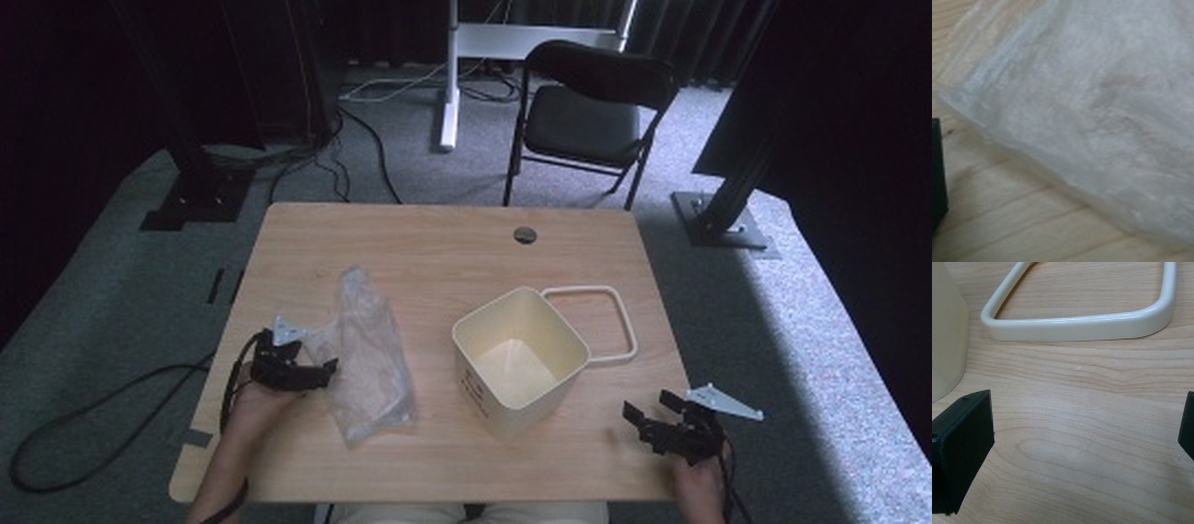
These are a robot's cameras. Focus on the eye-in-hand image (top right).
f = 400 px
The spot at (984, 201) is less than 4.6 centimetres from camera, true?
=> no
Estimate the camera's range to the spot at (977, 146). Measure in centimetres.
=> 10.8 centimetres
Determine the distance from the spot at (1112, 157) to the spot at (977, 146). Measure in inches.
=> 1.4 inches
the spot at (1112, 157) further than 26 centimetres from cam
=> no
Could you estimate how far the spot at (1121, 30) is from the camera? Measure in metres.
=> 0.125 metres
